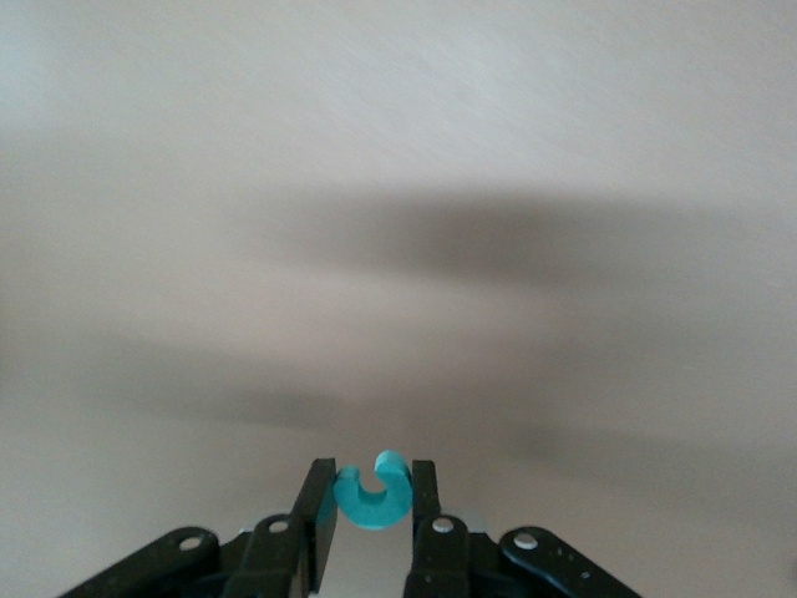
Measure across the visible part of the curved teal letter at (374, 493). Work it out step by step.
Real size: about 2.3 cm
Edges: (339, 507), (410, 479)
Size in the image = sqrt((410 - 339)^2 + (507 - 479)^2) = 76 px
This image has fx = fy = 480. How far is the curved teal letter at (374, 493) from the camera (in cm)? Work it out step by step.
Depth = focal length * real size / size in the image = 480 * 2.3 / 76 = 14.5 cm
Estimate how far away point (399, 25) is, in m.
0.17
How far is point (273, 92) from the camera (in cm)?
18.2
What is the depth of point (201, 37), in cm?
18.0
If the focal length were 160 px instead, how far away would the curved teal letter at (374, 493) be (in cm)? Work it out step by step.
Depth = focal length * real size / size in the image = 160 * 2.3 / 76 = 4.8 cm
